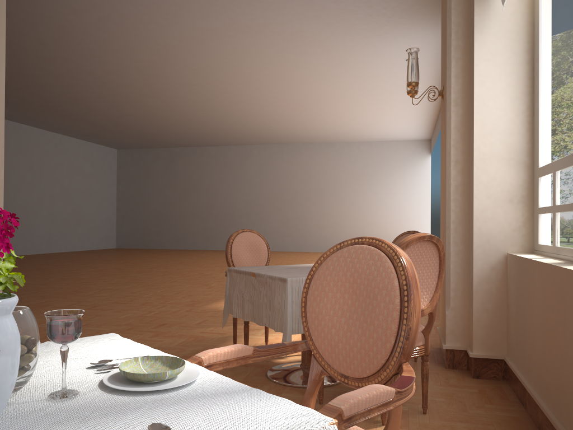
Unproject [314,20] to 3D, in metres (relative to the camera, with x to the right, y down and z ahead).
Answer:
(0.41, -2.97, 7.35)

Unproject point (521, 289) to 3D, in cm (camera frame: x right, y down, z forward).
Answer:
(129, 38, 272)

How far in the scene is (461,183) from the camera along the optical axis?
11.0ft

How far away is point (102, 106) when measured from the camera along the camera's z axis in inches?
502

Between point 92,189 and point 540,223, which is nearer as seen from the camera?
point 540,223

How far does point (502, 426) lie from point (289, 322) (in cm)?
115

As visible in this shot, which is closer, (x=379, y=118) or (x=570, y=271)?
(x=570, y=271)

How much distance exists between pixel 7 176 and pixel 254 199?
26.7 ft

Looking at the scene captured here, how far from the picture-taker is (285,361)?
3512 millimetres

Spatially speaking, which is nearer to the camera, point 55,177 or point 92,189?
point 55,177

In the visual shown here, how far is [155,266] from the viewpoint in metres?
11.5

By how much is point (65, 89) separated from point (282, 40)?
579cm

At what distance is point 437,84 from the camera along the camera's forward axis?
10586 mm

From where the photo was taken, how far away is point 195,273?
9842mm

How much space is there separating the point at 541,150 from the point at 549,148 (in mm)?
163

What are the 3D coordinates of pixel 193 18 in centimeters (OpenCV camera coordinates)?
(-137, -298, 731)

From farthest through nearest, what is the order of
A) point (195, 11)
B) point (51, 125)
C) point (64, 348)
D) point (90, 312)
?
1. point (51, 125)
2. point (195, 11)
3. point (90, 312)
4. point (64, 348)

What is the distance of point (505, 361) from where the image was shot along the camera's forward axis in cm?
310

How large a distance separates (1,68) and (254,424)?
5069 millimetres

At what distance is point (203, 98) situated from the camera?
1189cm

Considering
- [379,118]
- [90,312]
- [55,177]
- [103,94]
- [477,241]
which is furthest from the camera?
[55,177]

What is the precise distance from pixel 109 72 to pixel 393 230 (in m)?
11.1

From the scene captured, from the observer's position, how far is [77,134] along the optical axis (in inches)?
663
